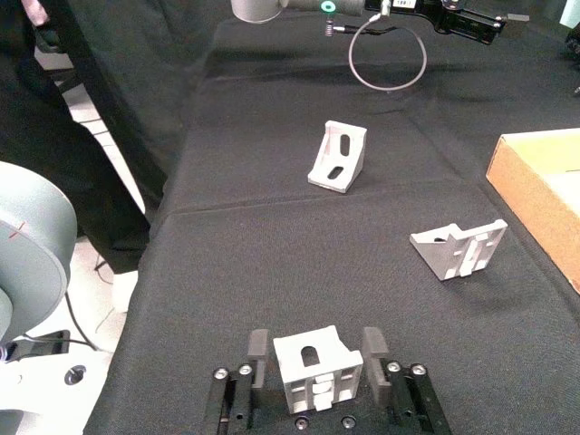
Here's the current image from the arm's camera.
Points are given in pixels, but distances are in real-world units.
I'd like to know the distance between the spot at pixel [62, 217] and the spot at pixel [397, 265]. Roughly is fine. Say it as you would aloud.

twenty-eight centimetres

Looking at this photo, what's the depth of the spot at pixel [46, 350]? Roughly is fine. Say it as you would aloud.

ninety-two centimetres

need distance the spot at pixel [536, 349] to the spot at pixel [46, 350]
Roughly is fine. Say it as you would aloud.

one hundred nine centimetres

Looking at this photo, what's the depth of the spot at pixel [536, 349]? Roughly is fine. Say it as you would aloud.

nineteen centimetres

Are the camera and the spot at pixel [285, 182] more than 20 centimetres apart? Return a boolean.

true

